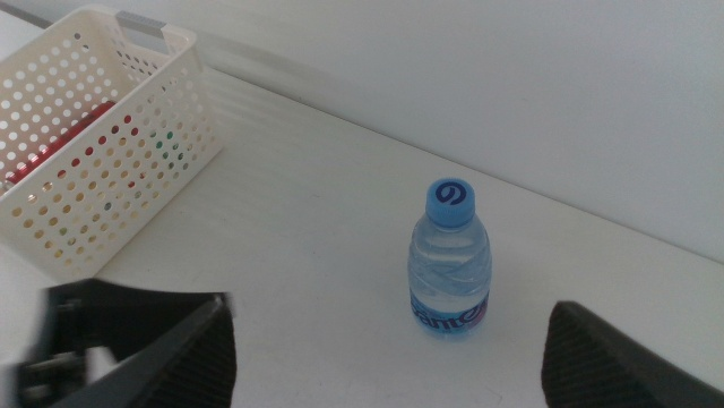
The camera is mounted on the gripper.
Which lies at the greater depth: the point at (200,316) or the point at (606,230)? The point at (606,230).
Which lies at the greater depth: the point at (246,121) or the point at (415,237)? The point at (246,121).
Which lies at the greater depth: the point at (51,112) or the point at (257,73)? The point at (257,73).
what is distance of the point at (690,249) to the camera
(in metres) 0.467 meters.
